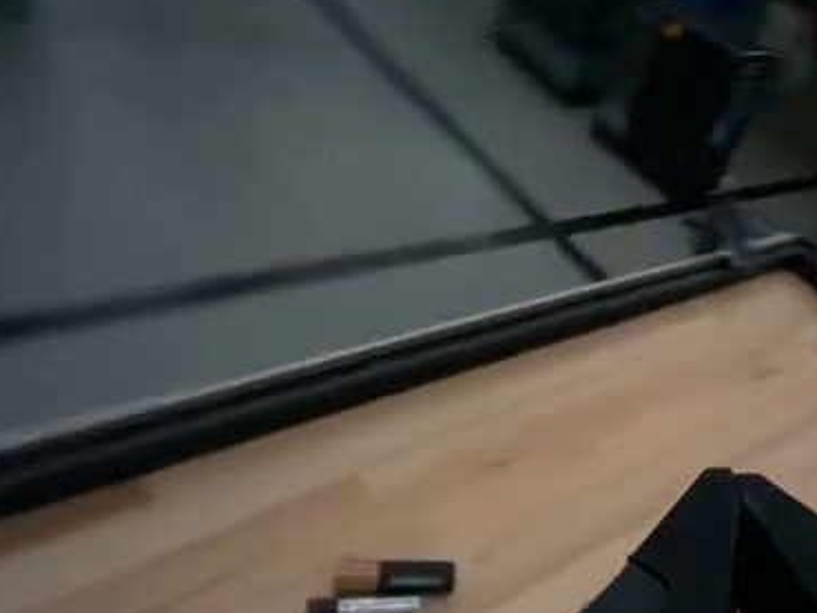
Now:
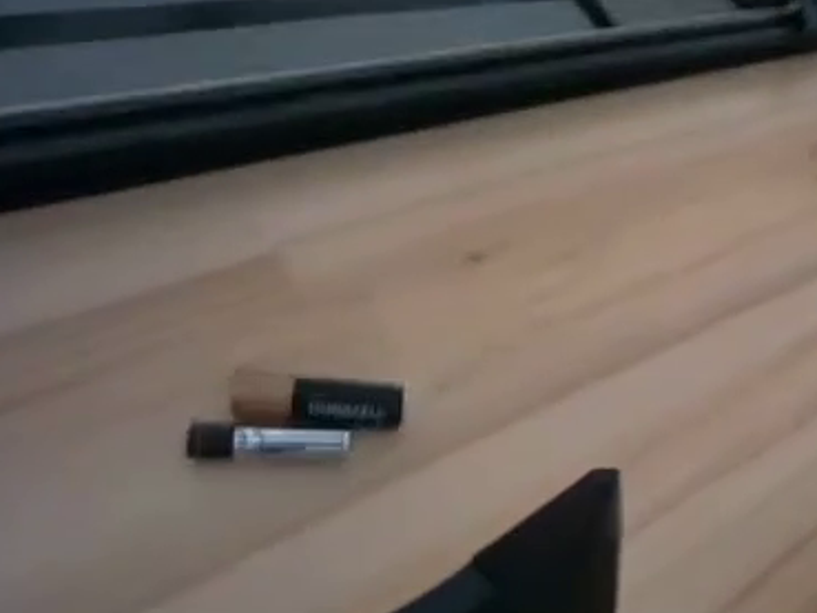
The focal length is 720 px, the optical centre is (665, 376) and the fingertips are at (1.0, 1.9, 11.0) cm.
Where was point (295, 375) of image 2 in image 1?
[379, 559]
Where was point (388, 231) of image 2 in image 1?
[434, 450]
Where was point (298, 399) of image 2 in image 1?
[383, 576]
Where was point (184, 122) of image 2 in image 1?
[295, 389]
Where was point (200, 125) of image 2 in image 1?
[306, 390]
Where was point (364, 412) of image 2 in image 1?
[429, 581]
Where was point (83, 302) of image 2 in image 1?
[231, 519]
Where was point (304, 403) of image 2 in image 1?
[387, 579]
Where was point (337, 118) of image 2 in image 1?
[389, 377]
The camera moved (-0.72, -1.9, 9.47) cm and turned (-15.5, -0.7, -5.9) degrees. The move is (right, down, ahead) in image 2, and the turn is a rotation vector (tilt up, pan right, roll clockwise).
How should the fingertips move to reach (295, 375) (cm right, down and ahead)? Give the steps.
Match in image 1: (379, 559)
Lens distortion: small
Corrected for the turn = (379, 559) rotated by (15.5, 0.7, 5.9) degrees = (389, 332)
Disparity in x = 389 − 295 = 94 px
Pixels from centre = 389 − 665 = -276 px
Depth = (focal length × move right − pixels from centre × move ahead) / disparity = (720 × (-0.72) − (-276) × 9.47) / 94 = (-518.4 − (-2613.72)) / 94 = 2095.32 / 94 = 22.3 cm
Right of the camera = (x − centre x) × depth / focal length = (295 − 665) × 22.3 / 720 = -11.5 cm
Down from the camera = (y − centre y) × depth / focal length = (375 − 376) × 22.3 / 720 = 0.0 cm
Offset = (right, down, depth) − fingertips = (-11.5, 0.0, 22.3) − (1.0, 1.9, 11.0) = (-12.5, -1.9, 11.3) cm
Between the fingers? no
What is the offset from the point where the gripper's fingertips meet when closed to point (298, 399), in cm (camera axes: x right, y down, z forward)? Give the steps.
Match in image 1: (383, 576)
Lens distortion: small
Corrected for the turn = (383, 576) rotated by (15.5, 0.7, 5.9) degrees = (393, 348)
Disparity in x = 393 − 298 = 95 px
Pixels from centre = 393 − 665 = -272 px
Depth = (focal length × move right − pixels from centre × move ahead) / disparity = (720 × (-0.72) − (-272) × 9.47) / 95 = (-518.4 − (-2575.84)) / 95 = 2057.44 / 95 = 21.7 cm
Right of the camera = (x − centre x) × depth / focal length = (298 − 665) × 21.7 / 720 = -11.1 cm
Down from the camera = (y − centre y) × depth / focal length = (399 − 376) × 21.7 / 720 = 0.7 cm
Offset = (right, down, depth) − fingertips = (-11.1, 0.7, 21.7) − (1.0, 1.9, 11.0) = (-12.1, -1.2, 10.7) cm
Between the fingers? no
